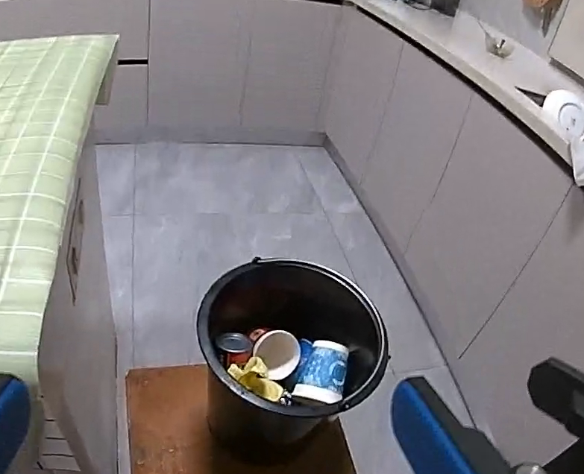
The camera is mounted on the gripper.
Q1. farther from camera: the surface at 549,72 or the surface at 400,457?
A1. the surface at 549,72

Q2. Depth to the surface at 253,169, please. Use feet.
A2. approx. 6.6 feet

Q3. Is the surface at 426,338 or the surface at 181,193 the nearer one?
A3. the surface at 426,338

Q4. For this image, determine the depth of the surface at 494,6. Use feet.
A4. approx. 5.5 feet

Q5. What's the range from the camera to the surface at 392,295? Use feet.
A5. approx. 5.2 feet

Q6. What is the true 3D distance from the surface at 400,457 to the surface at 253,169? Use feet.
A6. approx. 4.4 feet

